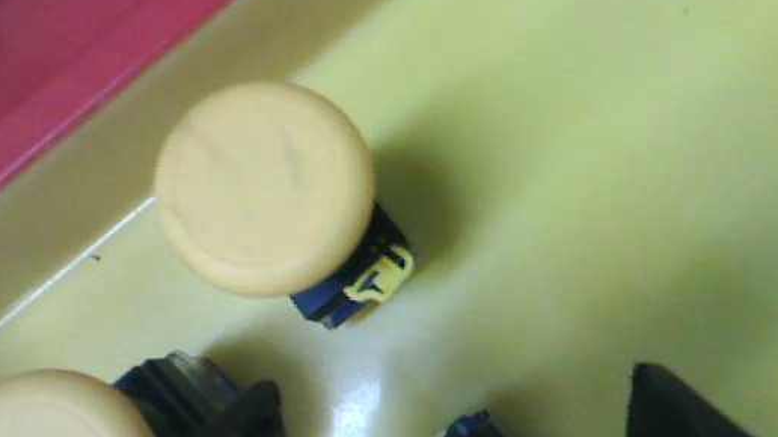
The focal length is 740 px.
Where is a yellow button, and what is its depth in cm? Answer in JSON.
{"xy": [264, 174], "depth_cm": 12.9}
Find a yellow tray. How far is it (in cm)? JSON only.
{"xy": [643, 103], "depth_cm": 20.4}
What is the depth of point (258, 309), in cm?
20.1
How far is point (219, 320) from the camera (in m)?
0.201
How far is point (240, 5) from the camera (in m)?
0.186
